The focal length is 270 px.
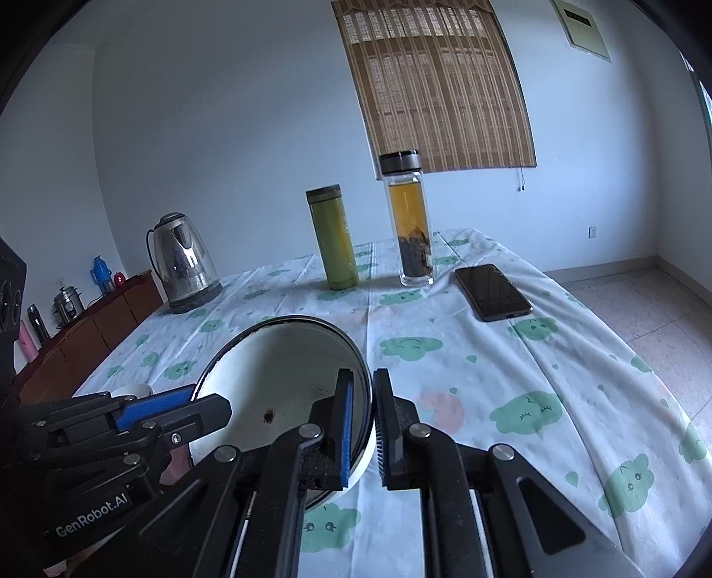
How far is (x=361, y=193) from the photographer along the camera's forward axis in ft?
5.471

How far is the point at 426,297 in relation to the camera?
40.2cm

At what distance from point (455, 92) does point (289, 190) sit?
132.1 cm

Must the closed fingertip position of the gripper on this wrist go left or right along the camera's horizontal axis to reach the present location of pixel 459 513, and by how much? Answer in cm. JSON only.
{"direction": "right", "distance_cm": 2.1}

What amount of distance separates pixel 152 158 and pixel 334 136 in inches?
61.12

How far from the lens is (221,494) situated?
0.049 metres

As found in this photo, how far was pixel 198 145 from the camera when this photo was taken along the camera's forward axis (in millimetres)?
1496

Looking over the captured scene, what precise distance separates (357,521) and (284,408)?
0.097m

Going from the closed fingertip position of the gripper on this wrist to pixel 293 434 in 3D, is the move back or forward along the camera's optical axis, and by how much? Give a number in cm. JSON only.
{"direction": "back", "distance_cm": 5.4}

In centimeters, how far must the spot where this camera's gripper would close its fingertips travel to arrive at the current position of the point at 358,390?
1.7

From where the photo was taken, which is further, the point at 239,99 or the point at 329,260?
the point at 239,99

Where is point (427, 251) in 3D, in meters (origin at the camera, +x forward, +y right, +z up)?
(0.423, 0.110, 0.088)

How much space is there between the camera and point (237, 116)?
1.412 meters

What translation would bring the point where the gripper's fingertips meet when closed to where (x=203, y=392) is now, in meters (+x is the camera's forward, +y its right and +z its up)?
(0.006, -0.092, -0.014)

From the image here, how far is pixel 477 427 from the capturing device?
19.2 centimetres

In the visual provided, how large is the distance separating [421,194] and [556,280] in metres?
2.061

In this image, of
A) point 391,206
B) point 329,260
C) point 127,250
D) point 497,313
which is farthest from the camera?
point 127,250

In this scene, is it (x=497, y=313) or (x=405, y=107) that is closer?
(x=497, y=313)

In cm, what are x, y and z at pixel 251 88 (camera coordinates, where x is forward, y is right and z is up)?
(131.2, -73.5, 148.7)

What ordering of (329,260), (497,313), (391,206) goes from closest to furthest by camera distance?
1. (497,313)
2. (391,206)
3. (329,260)

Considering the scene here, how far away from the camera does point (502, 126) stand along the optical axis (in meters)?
1.375

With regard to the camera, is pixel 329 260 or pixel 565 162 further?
pixel 565 162

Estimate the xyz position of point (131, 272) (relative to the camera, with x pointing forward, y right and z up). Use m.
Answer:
(2.023, -2.282, 0.334)

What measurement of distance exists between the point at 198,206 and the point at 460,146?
76.03 inches

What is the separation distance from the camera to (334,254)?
0.472m

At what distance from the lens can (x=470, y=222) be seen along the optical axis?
5.625 feet

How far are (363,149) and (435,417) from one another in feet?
5.612
